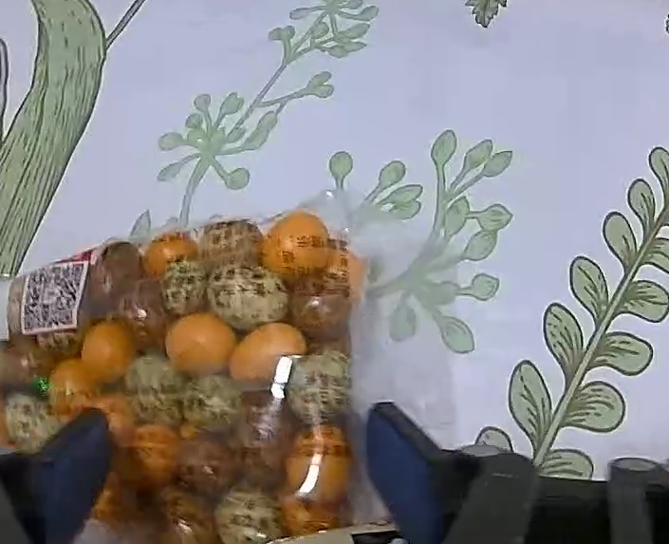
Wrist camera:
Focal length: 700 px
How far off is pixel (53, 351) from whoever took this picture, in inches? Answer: 7.1 inches
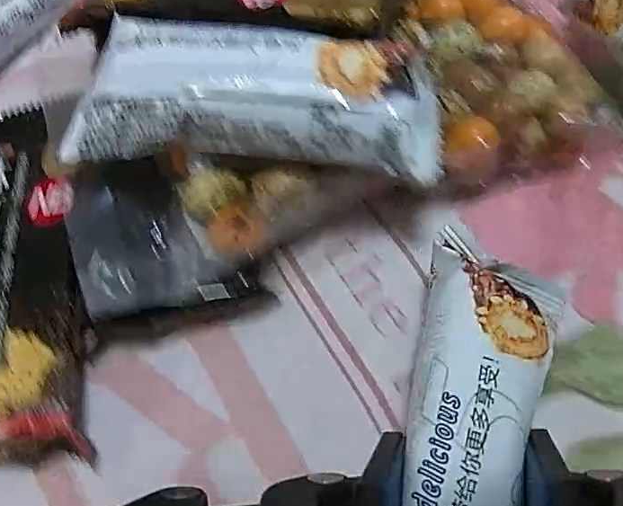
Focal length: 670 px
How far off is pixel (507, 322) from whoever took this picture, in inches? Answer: 5.6 inches
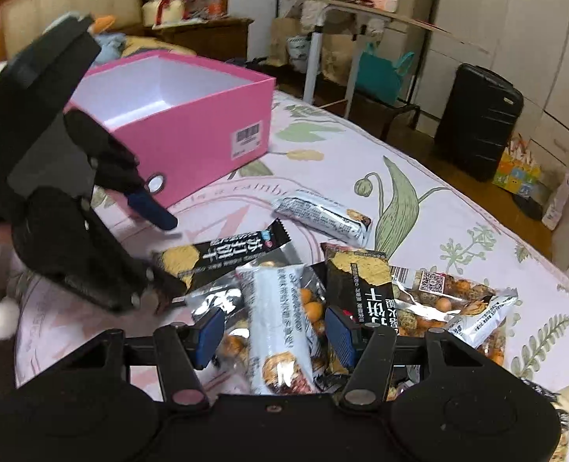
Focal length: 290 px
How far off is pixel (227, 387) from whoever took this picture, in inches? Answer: 7.0 inches
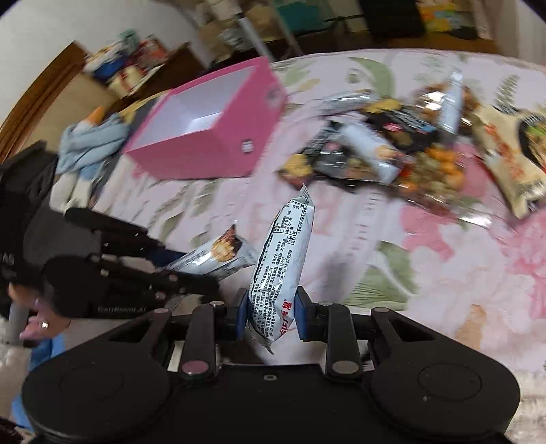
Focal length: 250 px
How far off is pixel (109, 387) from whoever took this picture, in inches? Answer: 1.7 inches
